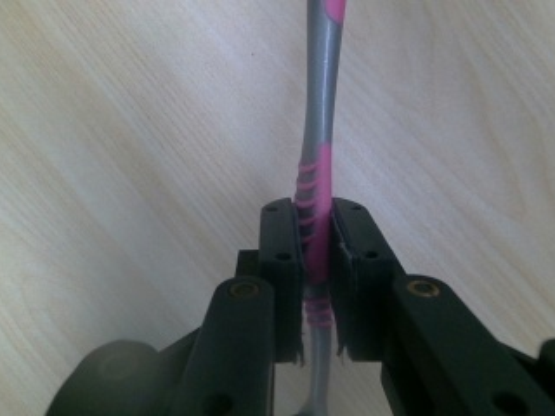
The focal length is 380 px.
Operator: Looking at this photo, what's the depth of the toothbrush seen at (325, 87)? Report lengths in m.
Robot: From where the picture was taken, the toothbrush seen at (325, 87) is about 0.082m away.
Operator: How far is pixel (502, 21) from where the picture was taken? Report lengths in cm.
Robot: The z-distance from the camera to pixel (502, 21) is 14.8cm.
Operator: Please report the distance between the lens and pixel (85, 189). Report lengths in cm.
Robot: Pixel (85, 189) is at a depth of 14.5cm.
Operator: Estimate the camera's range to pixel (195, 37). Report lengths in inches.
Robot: From the lens, pixel (195, 37) is about 5.6in away.
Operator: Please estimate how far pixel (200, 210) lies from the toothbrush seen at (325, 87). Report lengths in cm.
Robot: The distance of pixel (200, 210) from the toothbrush seen at (325, 87) is about 8.2cm.
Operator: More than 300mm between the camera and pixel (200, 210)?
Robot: No
